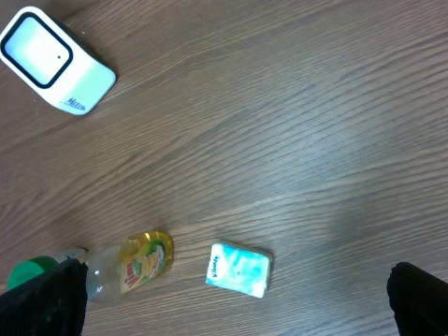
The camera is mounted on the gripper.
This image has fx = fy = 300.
From the camera's view, is the ribbed green lid to the right of my hand? (Y/N)
N.

is the gripper left of the bottle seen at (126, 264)? (Y/N)
N.

Would the fingertips end up short of the ribbed green lid if the gripper moved forward exactly 430 mm? (Y/N)
N.

